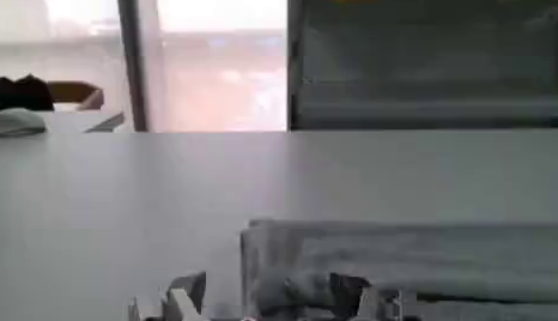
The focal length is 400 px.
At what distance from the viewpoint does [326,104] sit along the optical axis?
115.1 centimetres

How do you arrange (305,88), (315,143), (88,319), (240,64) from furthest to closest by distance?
(240,64) → (305,88) → (315,143) → (88,319)

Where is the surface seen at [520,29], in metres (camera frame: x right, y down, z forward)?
(0.813, -0.442, 1.438)

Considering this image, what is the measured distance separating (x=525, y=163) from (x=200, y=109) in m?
1.457

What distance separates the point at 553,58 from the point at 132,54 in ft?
5.268

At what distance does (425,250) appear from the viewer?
283 mm

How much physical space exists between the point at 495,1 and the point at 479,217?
1.343 metres

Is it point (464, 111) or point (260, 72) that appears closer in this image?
point (464, 111)

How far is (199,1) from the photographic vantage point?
1.631 meters

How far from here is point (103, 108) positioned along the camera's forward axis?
5.932ft

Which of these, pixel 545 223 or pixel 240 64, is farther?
pixel 240 64

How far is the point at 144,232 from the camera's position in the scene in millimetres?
312

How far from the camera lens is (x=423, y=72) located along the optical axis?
1489mm

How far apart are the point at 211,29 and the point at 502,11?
41.65 inches

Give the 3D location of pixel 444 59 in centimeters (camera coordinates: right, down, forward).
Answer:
(58.1, -35.5, 147.3)

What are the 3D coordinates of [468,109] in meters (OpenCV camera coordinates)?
(0.510, -0.136, 1.123)

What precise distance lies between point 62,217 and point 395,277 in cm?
28.6

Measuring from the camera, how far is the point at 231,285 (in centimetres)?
23.7

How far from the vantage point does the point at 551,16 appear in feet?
4.667

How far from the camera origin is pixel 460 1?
1417 millimetres

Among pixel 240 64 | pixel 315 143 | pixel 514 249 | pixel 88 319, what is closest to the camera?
pixel 88 319

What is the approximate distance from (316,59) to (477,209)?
1195 millimetres

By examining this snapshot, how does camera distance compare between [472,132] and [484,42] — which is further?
[484,42]
